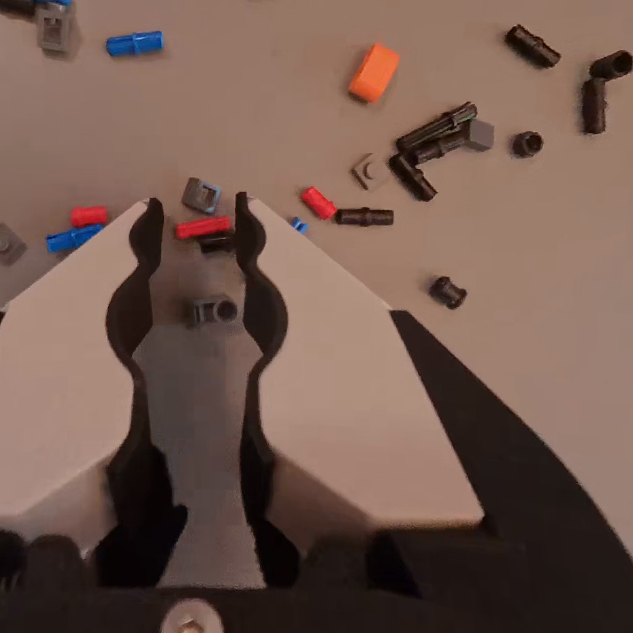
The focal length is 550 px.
The distance from the camera to pixel <283, 432> is 8 cm.
Along the camera's viewing axis, pixel <372, 468> is 7 cm out.
The camera is separated from pixel <78, 116> by 14 cm.
